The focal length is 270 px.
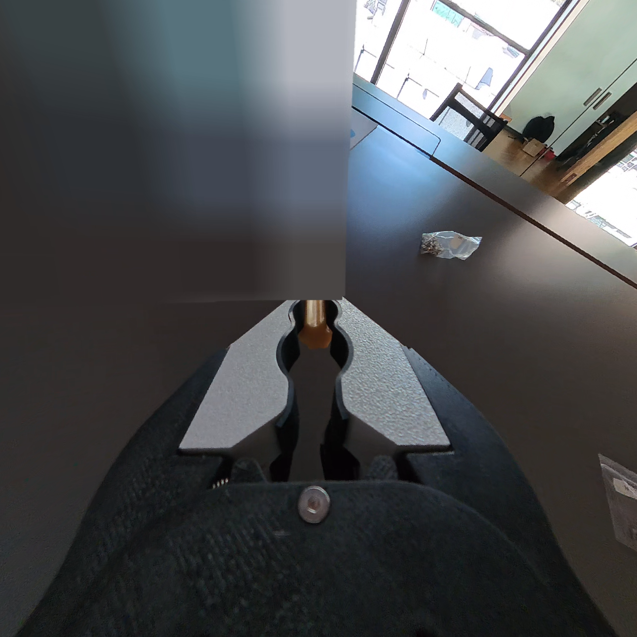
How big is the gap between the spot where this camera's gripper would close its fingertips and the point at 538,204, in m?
0.561

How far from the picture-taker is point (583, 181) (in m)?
2.695

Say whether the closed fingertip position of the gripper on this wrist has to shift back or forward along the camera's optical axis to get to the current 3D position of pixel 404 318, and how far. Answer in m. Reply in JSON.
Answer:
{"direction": "forward", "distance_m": 0.081}

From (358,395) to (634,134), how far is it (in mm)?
3636

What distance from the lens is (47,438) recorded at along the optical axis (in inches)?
4.80

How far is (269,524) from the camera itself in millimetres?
48

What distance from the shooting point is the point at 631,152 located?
2.367 m

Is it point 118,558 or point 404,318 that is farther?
point 404,318

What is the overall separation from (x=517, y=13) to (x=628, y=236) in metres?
2.454

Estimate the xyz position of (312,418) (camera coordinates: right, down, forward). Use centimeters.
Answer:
(-0.4, 6.2, 16.5)

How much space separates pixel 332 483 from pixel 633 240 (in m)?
4.516

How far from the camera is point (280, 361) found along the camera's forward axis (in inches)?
3.57

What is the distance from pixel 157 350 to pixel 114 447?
52mm

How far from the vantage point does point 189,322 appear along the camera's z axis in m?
0.171

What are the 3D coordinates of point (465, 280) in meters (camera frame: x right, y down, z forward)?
(0.161, -0.041, 0.293)

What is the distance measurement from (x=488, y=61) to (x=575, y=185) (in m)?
1.484

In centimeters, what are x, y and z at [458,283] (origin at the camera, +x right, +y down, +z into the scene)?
(14.9, -3.8, 28.6)

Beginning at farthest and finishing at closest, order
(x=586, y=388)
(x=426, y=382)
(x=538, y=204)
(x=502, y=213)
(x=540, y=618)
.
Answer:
1. (x=538, y=204)
2. (x=502, y=213)
3. (x=586, y=388)
4. (x=426, y=382)
5. (x=540, y=618)

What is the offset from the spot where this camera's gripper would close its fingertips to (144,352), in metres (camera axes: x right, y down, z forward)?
(-0.098, 0.033, 0.000)

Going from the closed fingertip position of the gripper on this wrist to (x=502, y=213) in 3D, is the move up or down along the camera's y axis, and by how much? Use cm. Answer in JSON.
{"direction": "up", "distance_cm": 15.0}

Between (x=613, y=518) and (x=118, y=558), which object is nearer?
(x=118, y=558)

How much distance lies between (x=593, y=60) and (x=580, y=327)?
3.285 metres

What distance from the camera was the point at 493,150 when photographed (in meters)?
2.513

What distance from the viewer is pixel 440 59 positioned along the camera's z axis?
2561 millimetres

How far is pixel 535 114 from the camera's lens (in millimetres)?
2401

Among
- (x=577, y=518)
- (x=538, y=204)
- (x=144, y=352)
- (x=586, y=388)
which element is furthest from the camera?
(x=538, y=204)

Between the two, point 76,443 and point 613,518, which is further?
point 613,518
